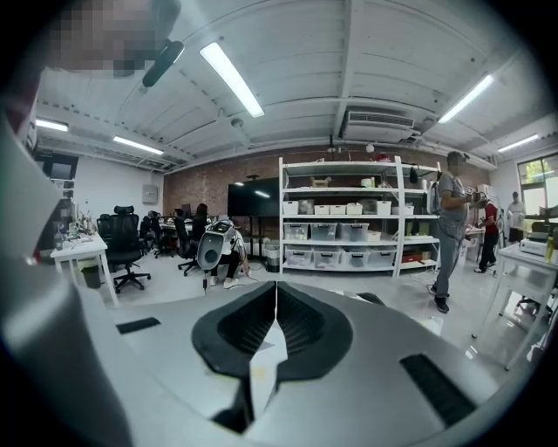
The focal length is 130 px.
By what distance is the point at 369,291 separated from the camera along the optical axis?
1.48 meters

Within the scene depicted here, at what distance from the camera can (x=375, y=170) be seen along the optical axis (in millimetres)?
2049

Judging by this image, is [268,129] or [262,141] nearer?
[268,129]

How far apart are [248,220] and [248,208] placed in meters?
0.48

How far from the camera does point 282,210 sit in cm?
215.7

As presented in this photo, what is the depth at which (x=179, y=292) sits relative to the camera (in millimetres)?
1459

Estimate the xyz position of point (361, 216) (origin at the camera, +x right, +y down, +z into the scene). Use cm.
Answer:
(127.1, -2.6, 184.0)

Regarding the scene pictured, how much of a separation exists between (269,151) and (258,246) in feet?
7.21

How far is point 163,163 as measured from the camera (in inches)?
133.16

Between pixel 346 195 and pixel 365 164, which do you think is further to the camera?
pixel 346 195

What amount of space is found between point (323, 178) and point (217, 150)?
117.06 inches

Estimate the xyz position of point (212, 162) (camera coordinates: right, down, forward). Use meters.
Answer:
(-1.849, -1.553, 3.291)

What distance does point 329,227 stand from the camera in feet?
6.48

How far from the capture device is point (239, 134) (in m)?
2.53

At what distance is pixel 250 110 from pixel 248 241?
101.11 inches

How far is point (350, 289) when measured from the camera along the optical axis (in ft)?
5.25

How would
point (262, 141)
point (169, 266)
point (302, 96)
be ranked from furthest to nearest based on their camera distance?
point (262, 141)
point (169, 266)
point (302, 96)

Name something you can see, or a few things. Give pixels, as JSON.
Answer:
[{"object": "person", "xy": [453, 228]}]
